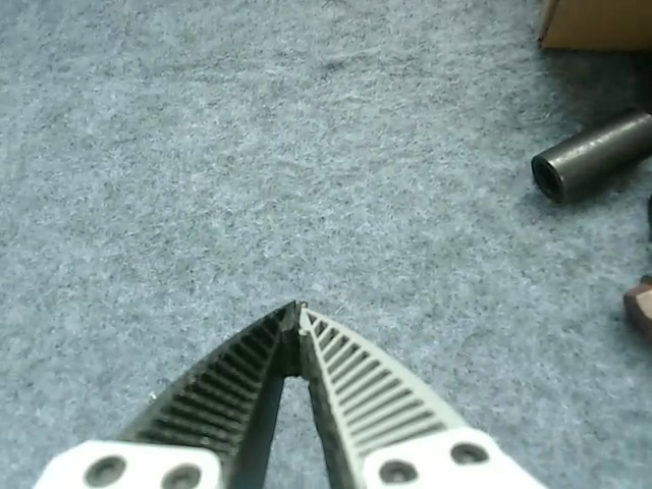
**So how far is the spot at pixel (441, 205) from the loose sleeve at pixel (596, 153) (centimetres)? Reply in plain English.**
The 3D distance between the spot at pixel (441, 205) and the loose sleeve at pixel (596, 153) comes to 5.0 cm.

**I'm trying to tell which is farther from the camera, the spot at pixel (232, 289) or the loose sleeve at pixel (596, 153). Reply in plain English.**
Out of the spot at pixel (232, 289) and the loose sleeve at pixel (596, 153), the one further from the camera is the spot at pixel (232, 289).

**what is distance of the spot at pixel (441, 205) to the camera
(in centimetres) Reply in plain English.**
The spot at pixel (441, 205) has a depth from the camera of 16.6 cm.

